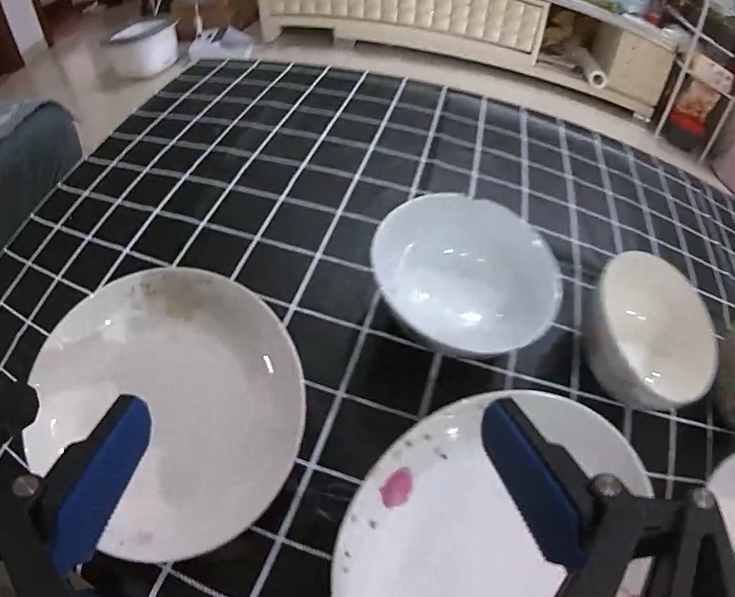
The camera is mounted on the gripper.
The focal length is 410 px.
For this image, determine the depth of the spot at column 643, row 144. (in inches) Reply in plain English.
From where the picture was taken, the spot at column 643, row 144 is about 48.6 inches away.
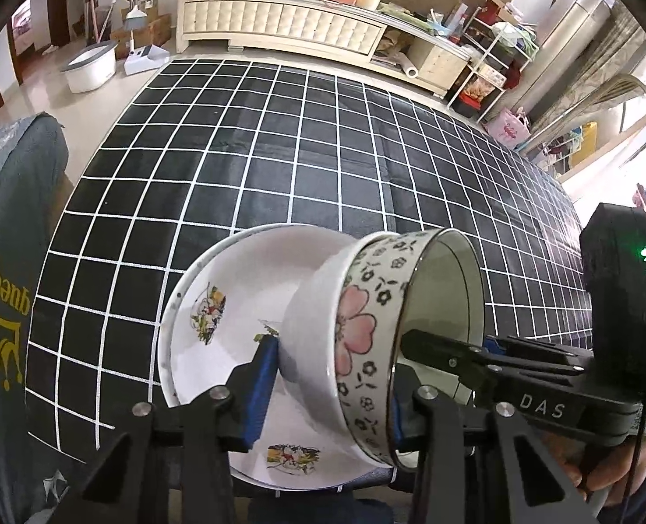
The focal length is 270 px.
For this image, determine the depth of the spot at column 512, row 262. (in inches) Reply in plain English.
From where the picture was taken, the spot at column 512, row 262 is about 12.8 inches away.
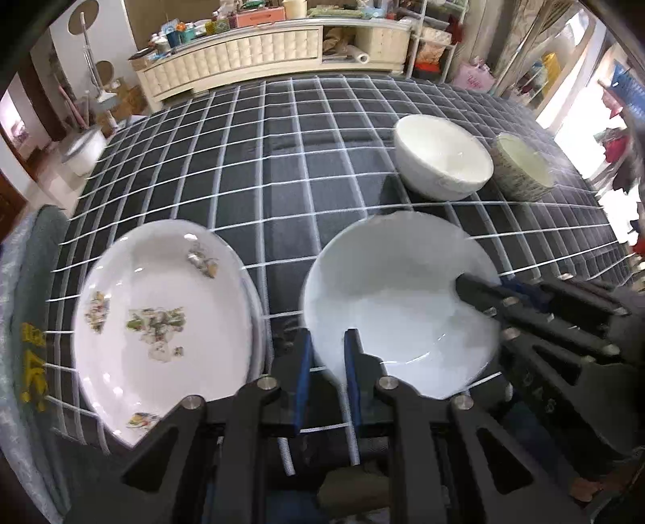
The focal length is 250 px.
For this image, determine the depth of the spot at column 225, row 163. (in inches) Reply in plain English.
From where the picture was taken, the spot at column 225, row 163 is about 10.3 inches away.
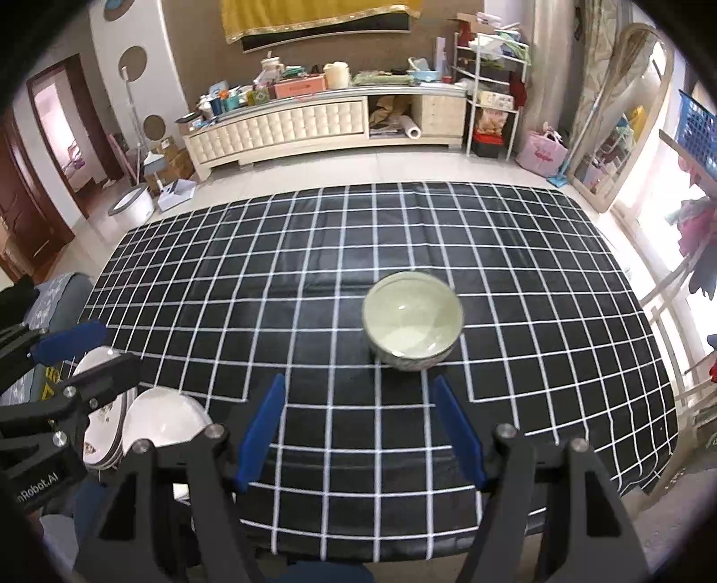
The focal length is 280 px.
For this image, determine the depth of the spot at column 447, row 310. (in inches) Reply in plain English.
From where the picture was taken, the spot at column 447, row 310 is about 11.1 inches away.
